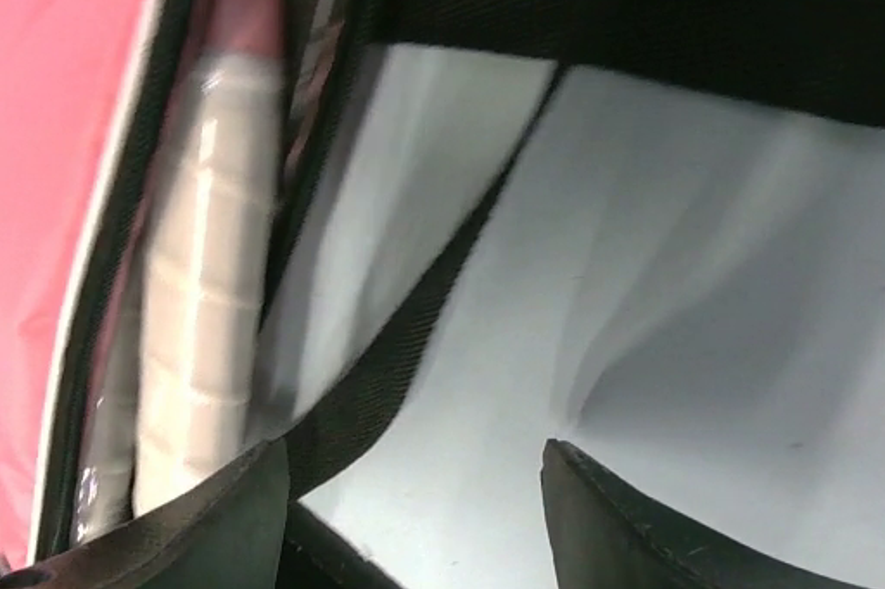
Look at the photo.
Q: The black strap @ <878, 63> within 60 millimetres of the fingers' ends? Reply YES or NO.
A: NO
